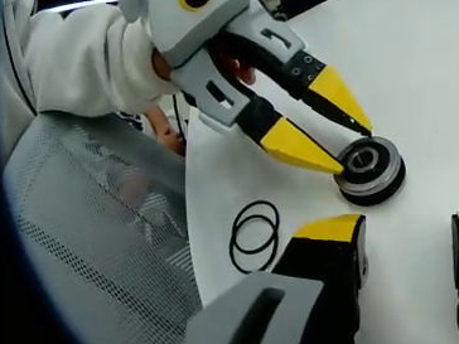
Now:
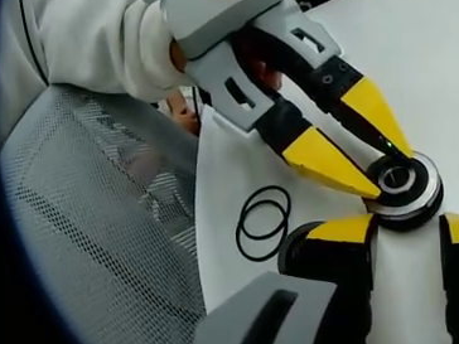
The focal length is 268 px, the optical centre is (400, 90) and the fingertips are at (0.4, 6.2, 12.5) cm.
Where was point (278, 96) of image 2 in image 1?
[252, 94]
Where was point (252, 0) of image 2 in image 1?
[224, 9]
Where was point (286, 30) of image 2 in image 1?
[256, 32]
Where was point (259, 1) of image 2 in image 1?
[229, 9]
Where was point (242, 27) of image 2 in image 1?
[217, 33]
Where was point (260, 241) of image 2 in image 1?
[253, 255]
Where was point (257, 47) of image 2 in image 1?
[231, 49]
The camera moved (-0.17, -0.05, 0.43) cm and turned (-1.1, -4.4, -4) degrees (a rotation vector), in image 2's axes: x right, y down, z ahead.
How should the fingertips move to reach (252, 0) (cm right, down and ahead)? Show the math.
In image 1: (224, 9)
Lens distortion: too large to triangulate
Depth by eye ≈ 13.3 cm
Right of the camera ≈ -8.6 cm
Down from the camera ≈ -5.3 cm
From the fingertips = (right, down, depth) − fingertips = (-8.6, -5.3, 13.3) − (0.4, 6.2, 12.5) = (-9.0, -11.5, 0.8) cm
If I closed now, would that point be between the fingertips? no
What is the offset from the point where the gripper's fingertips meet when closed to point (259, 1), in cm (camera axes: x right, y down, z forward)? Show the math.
In image 1: (229, 9)
Lens distortion: too large to triangulate
Depth by eye ≈ 13.9 cm
Right of the camera ≈ -8.5 cm
Down from the camera ≈ -5.4 cm
From the fingertips = (right, down, depth) − fingertips = (-8.5, -5.4, 13.9) − (0.4, 6.2, 12.5) = (-8.9, -11.6, 1.4) cm
If I closed now, would that point be between the fingertips? no
